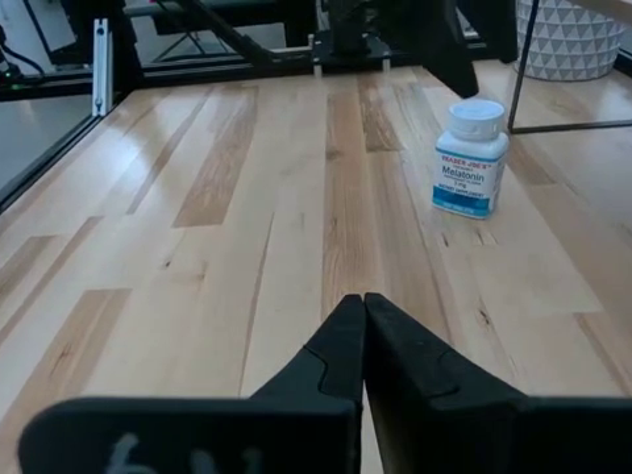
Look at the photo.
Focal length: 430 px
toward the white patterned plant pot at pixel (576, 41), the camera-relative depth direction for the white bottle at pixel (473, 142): farther
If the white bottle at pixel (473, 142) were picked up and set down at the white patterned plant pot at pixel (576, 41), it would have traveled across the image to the right.
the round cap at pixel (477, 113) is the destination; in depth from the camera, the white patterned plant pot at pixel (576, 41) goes closer
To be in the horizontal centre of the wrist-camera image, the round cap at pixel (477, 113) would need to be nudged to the left.
